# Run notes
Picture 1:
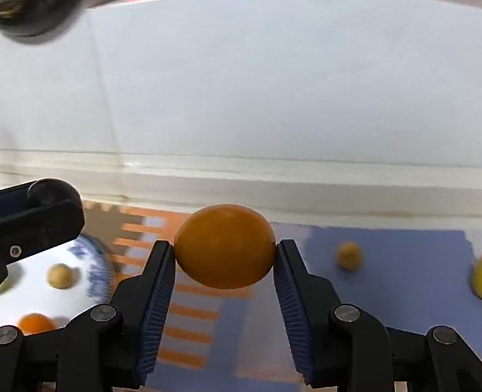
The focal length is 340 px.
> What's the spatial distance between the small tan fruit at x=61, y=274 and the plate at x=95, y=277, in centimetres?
3.6 cm
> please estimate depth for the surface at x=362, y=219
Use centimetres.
37.6 cm
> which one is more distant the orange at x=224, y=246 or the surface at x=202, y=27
the surface at x=202, y=27
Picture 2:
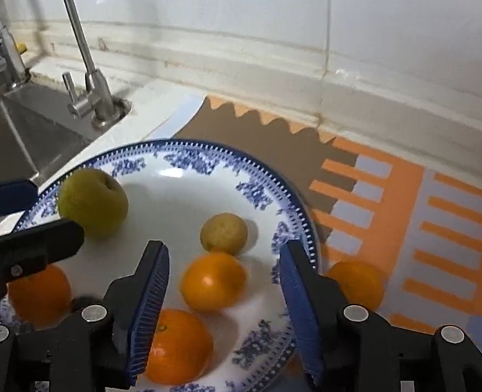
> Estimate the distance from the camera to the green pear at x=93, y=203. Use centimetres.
19.9 cm
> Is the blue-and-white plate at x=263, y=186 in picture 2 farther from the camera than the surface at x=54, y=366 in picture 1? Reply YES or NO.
YES
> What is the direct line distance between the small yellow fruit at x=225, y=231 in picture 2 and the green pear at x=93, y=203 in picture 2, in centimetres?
8.5 cm
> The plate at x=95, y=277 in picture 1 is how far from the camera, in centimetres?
31.1 cm
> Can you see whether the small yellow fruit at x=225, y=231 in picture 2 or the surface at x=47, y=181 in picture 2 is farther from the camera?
the surface at x=47, y=181 in picture 2
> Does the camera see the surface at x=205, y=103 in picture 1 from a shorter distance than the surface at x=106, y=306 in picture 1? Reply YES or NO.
NO
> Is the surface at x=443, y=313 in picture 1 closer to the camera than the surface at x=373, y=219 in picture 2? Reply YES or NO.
NO
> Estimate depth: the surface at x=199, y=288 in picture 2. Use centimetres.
16.6 cm
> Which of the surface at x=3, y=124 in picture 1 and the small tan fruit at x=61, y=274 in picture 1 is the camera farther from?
the surface at x=3, y=124 in picture 1
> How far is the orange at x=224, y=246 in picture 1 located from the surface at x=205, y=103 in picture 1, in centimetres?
26.5 cm
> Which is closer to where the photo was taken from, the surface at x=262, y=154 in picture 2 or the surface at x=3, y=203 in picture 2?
the surface at x=3, y=203 in picture 2
